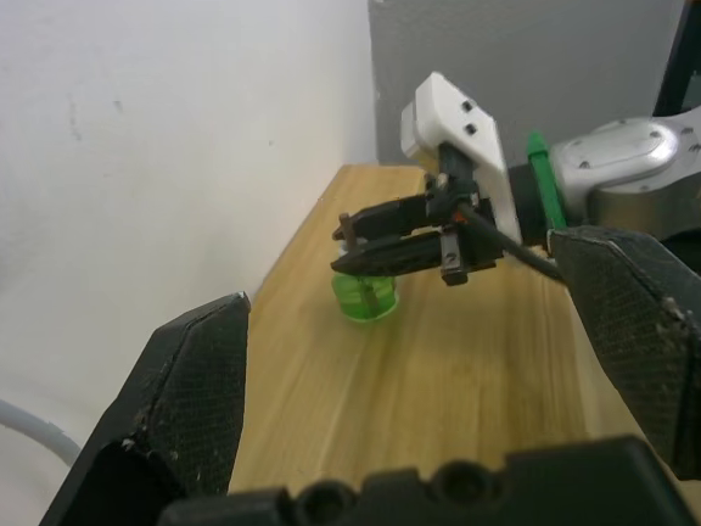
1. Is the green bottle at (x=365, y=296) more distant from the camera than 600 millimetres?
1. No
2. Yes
1
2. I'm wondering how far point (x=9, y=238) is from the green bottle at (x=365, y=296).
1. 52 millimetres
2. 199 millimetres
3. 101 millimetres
2
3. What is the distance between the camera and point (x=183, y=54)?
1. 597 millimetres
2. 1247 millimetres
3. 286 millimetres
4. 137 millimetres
3
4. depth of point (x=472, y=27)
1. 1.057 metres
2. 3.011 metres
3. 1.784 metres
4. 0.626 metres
4
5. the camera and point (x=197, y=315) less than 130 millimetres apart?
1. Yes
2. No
1
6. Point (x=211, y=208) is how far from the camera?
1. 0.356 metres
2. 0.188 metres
1
